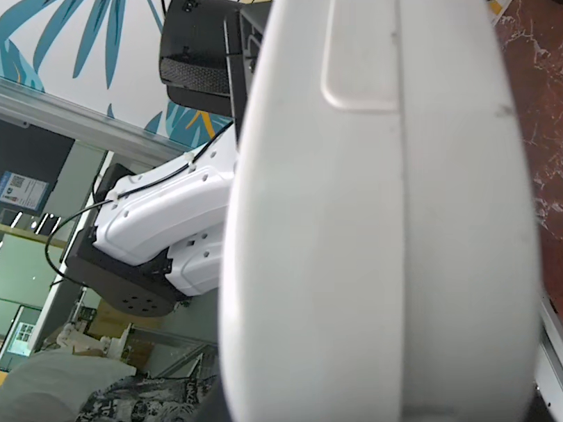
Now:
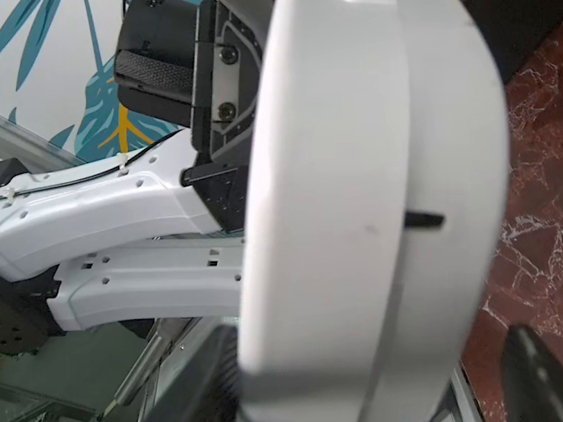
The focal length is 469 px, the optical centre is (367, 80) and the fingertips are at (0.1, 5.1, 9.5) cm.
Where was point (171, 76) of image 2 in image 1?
[211, 80]
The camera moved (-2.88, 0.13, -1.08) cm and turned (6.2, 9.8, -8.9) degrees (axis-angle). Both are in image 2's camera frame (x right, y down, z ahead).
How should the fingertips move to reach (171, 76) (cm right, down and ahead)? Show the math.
In image 1: (211, 80)
Lens distortion: small
With the camera's turn undone = (211, 80) rotated by (-6.2, -9.8, 8.9) degrees = (113, 100)
Disparity in x = 113 - 171 = -58 px
Pixels from centre = 113 - 367 = -254 px
Depth = (focal length · move right - pixels from centre · move ahead) / disparity = (469 · (-2.88) - (-254) · (-1.08)) / (-58) = (-1350.72 - 274.32) / (-58) = -1625.04 / (-58) = 28.0 cm
Right of the camera = (x - centre x) · depth / focal length = (171 - 367) · 28.0 / 469 = -11.7 cm
Down from the camera = (y - centre y) · depth / focal length = (76 - 80) · 28.0 / 469 = -0.2 cm
From the fingertips = (right, down, depth) - fingertips = (-11.7, -0.2, 28.0) - (0.1, 5.1, 9.5) = (-11.8, -5.3, 18.5) cm
Between the fingers? no
